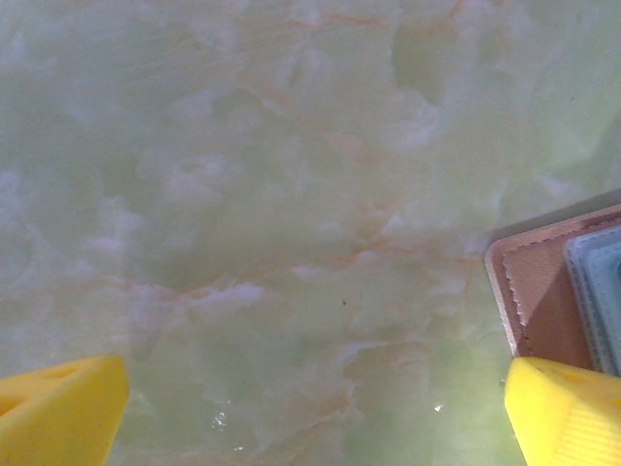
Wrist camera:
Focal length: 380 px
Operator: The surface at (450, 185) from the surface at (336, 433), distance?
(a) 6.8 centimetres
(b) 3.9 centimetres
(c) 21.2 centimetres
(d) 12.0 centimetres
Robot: (a) 6.8 centimetres
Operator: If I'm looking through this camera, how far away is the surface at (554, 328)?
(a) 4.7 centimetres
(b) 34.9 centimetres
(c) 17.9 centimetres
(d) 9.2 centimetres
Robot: (d) 9.2 centimetres
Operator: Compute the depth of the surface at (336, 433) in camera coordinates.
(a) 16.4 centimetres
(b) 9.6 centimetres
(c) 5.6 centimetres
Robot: (b) 9.6 centimetres
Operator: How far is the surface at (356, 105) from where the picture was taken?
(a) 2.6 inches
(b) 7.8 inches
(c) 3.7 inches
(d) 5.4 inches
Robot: (c) 3.7 inches
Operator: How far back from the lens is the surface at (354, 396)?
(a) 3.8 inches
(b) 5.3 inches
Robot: (a) 3.8 inches
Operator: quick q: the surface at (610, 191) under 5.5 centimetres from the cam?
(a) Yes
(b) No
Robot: (b) No
